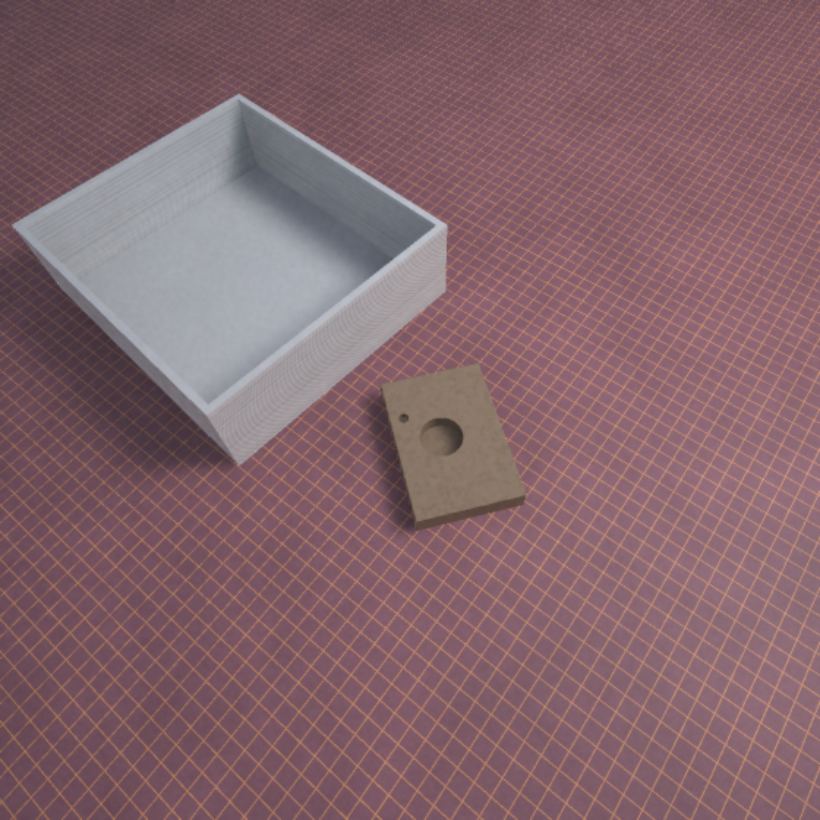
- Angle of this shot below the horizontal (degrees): 60°
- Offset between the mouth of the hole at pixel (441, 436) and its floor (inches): 0.4 inches
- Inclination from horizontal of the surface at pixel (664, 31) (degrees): 0°
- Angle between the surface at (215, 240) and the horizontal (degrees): 0°
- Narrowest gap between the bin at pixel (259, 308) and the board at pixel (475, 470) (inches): 1.1 inches
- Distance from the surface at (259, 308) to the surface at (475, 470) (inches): 7.4 inches
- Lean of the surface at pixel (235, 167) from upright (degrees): 1°
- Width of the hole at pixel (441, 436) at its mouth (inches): 1.0 inches
